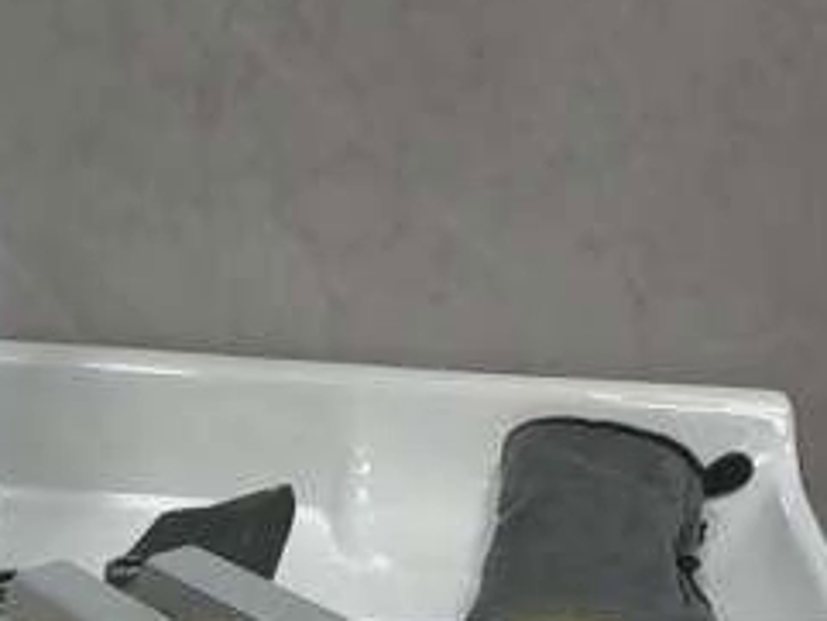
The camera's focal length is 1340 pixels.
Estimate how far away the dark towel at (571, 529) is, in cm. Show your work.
Real span ≈ 9.3 cm
Edges: (492, 513), (700, 555)
Span in the image = √((700 - 492)² + (555 - 513)²) = 212 px
Depth = focal length · real span / span in the image = 1340 · 9.3 / 212 = 58.8 cm
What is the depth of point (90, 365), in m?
0.66
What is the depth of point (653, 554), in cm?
54.9
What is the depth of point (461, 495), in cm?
65.0
